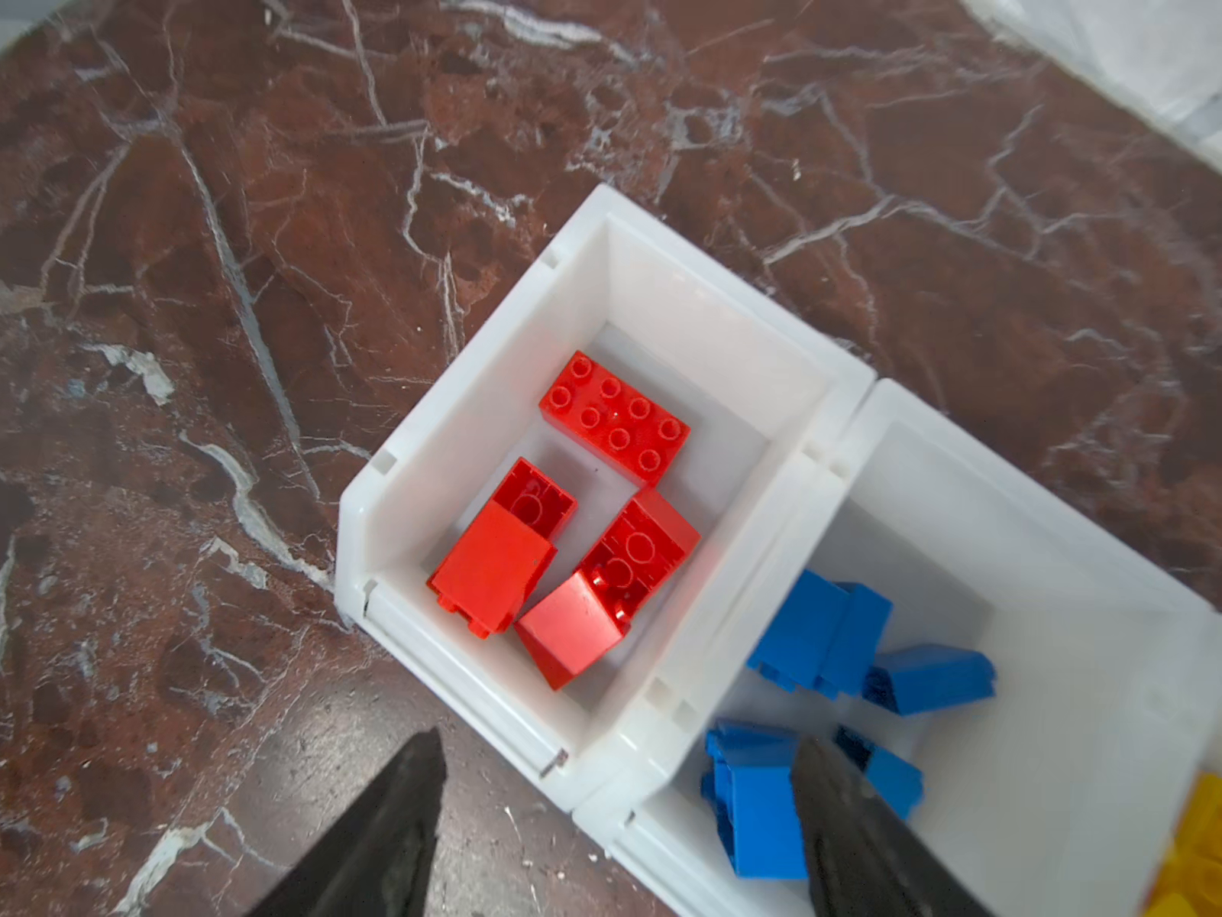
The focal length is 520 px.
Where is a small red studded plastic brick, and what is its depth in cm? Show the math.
Position in the image: (592, 406)
Edges: (555, 380), (672, 461)
Size in pixels = sqrt((672 - 555)^2 + (461 - 380)^2) = 142 px
Physical size: about 6.3 cm
Depth = focal length * physical size / size in pixels = 520 * 6.3 / 142 = 23.1 cm
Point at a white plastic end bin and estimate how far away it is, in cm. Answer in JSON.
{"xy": [622, 294], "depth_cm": 22.7}
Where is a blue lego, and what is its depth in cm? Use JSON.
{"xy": [897, 781], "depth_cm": 19.1}
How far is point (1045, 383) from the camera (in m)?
0.261
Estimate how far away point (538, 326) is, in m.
0.203
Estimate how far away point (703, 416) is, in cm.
25.3
